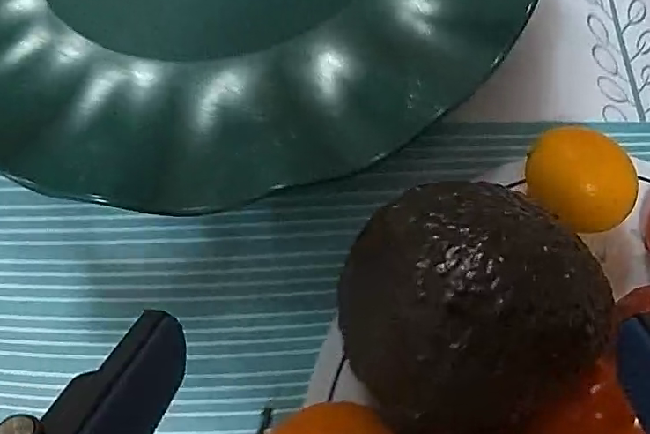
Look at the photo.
Prompt: Compared with 5 inches, is the dark avocado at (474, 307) narrower?
(a) No (b) Yes
Response: b

Prompt: For the dark avocado to end up horizontally centred in the image, which way sideways does it need to move?
(a) right (b) left
Response: b

